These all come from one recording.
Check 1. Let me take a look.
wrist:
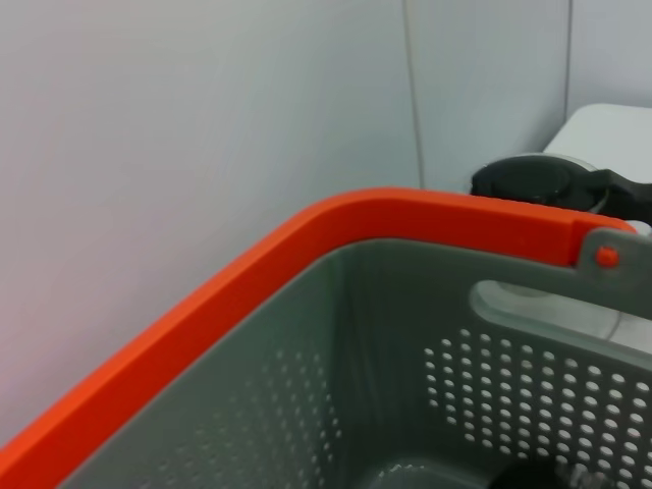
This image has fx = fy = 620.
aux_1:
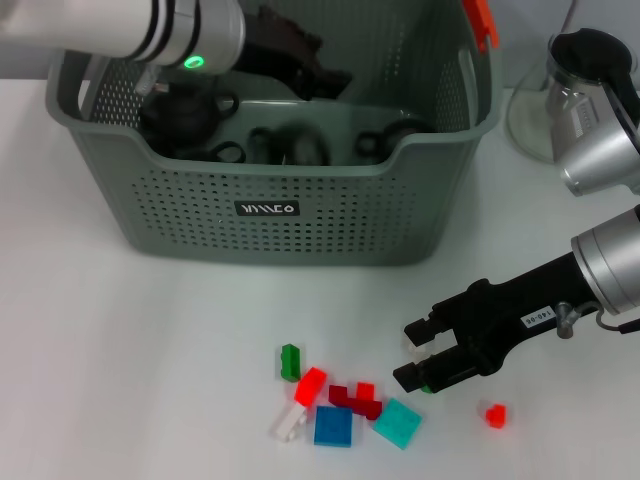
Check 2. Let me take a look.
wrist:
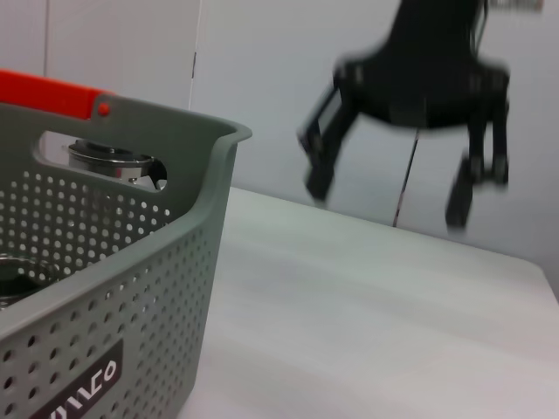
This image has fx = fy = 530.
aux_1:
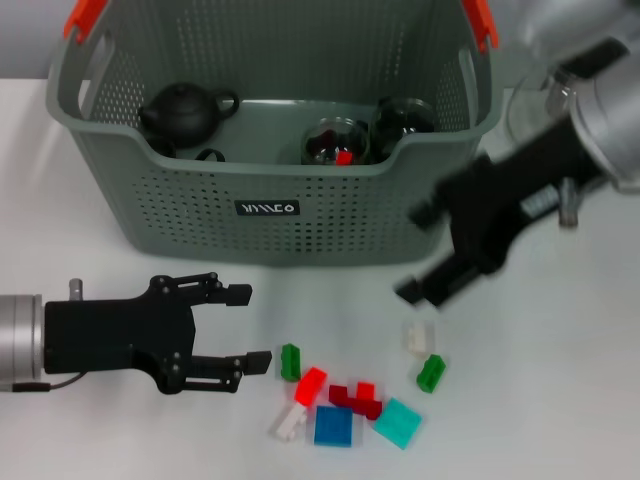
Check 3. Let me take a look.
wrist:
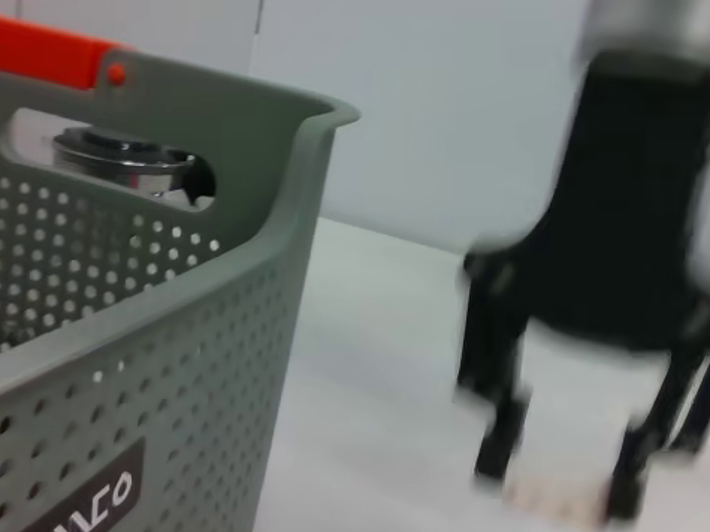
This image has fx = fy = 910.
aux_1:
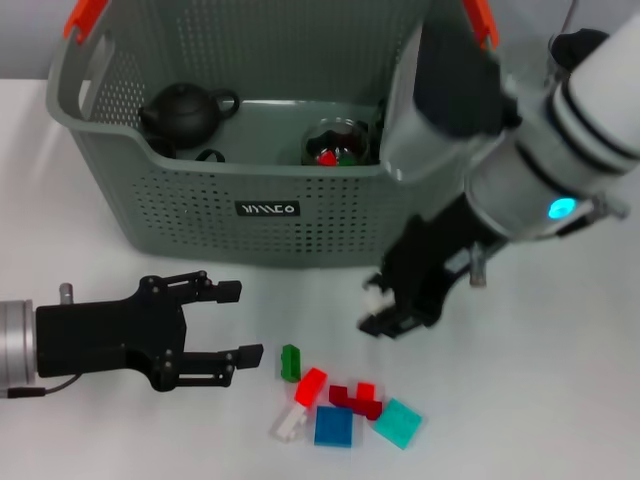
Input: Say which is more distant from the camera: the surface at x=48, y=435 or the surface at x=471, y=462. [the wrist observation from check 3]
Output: surface at x=471, y=462
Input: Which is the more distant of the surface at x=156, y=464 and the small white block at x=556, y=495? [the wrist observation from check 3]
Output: small white block at x=556, y=495
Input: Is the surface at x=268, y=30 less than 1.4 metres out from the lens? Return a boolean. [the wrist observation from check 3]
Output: True
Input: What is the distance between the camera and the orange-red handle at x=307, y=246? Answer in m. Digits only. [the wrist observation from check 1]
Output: 0.283
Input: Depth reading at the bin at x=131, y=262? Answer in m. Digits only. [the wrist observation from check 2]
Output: 0.208
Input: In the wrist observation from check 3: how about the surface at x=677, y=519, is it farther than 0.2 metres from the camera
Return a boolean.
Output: True
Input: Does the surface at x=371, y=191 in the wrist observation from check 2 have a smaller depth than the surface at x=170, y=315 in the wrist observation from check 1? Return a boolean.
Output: False
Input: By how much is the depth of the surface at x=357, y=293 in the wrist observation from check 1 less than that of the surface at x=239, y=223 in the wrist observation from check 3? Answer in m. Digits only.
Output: 0.076
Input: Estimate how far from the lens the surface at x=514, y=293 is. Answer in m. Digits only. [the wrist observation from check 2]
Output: 0.664
